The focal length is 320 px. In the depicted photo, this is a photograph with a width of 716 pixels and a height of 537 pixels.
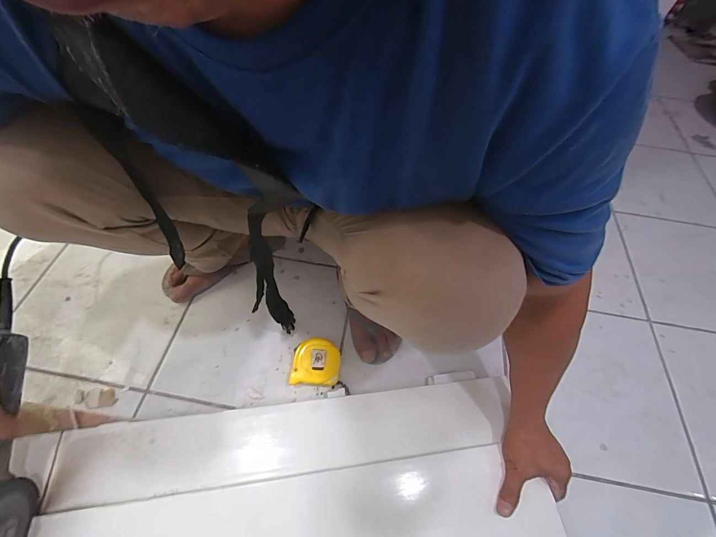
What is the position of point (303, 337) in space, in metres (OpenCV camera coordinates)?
(-0.100, 0.125, 0.588)

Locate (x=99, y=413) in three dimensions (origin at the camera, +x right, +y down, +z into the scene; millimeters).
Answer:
(-389, 219, 487)

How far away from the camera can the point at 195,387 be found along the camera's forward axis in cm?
53.4

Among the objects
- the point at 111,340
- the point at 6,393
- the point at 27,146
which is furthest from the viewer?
the point at 111,340

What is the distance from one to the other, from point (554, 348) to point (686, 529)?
14.54 inches

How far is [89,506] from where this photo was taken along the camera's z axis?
408 mm

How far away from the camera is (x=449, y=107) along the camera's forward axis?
0.178 m

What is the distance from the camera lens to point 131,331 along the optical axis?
22.69 inches

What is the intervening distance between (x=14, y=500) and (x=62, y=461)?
6.4 centimetres

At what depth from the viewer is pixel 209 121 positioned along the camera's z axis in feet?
0.670

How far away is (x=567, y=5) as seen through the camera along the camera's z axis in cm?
14.2

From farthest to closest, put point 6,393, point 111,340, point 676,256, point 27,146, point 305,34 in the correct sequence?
point 676,256
point 111,340
point 6,393
point 27,146
point 305,34

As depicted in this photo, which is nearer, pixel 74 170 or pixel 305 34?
pixel 305 34

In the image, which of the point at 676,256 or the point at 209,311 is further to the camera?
the point at 676,256

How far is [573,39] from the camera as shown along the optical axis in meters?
0.148

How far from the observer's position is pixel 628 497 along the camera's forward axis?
48.5 centimetres

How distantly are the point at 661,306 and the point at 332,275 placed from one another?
2.294 ft

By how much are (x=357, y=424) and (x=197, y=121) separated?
45.1cm

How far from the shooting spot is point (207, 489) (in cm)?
43.2

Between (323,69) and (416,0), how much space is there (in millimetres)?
55

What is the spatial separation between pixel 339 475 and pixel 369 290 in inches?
13.00

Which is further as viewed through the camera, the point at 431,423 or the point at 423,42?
the point at 431,423

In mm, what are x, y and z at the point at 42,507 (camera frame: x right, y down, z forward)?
(-394, 298, 405)
